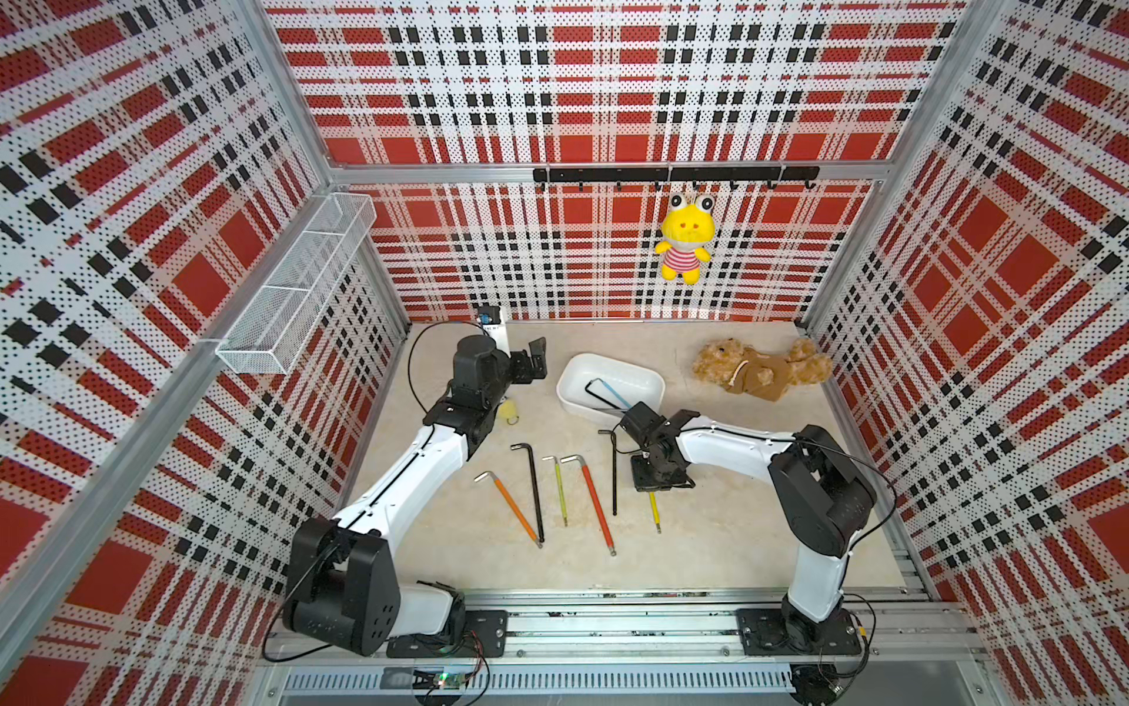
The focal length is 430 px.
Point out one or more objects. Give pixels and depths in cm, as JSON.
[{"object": "red handled hex key", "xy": [594, 495], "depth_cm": 91.2}, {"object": "small grey yellow plush toy", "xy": [508, 410], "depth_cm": 102.6}, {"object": "long black hex key", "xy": [539, 522], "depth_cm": 87.5}, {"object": "black hook rail", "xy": [768, 174], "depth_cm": 91.7}, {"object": "aluminium mounting rail", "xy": [560, 645], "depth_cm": 74.2}, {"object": "white wire mesh basket", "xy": [272, 329], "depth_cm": 70.6}]
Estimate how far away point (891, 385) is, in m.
0.955
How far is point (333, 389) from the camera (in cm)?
95.9
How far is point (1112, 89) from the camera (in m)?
0.552
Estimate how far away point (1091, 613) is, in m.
0.581
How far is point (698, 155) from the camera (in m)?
0.910
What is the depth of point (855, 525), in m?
0.497
